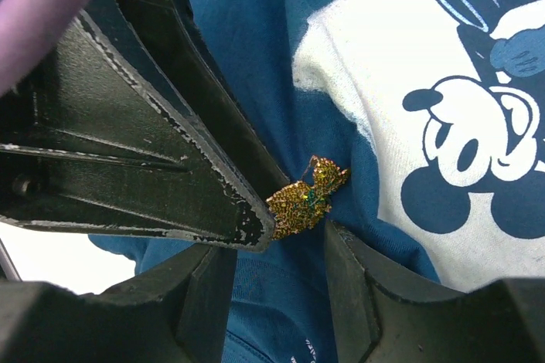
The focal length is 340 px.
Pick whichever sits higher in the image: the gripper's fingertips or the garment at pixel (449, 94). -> The garment at pixel (449, 94) is higher in the image.
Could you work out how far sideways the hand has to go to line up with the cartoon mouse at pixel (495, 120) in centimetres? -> Seen from the wrist camera, the cartoon mouse at pixel (495, 120) is offset from the fingertips by 8.6 cm right.
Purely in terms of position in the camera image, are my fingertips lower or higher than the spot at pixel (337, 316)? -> The fingertips are higher in the camera image.
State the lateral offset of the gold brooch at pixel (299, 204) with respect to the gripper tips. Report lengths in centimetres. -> Seen from the wrist camera, the gold brooch at pixel (299, 204) is offset from the fingertips by 0.9 cm right.
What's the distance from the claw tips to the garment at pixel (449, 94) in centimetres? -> Measured from the fingertips, the garment at pixel (449, 94) is 9.1 cm away.
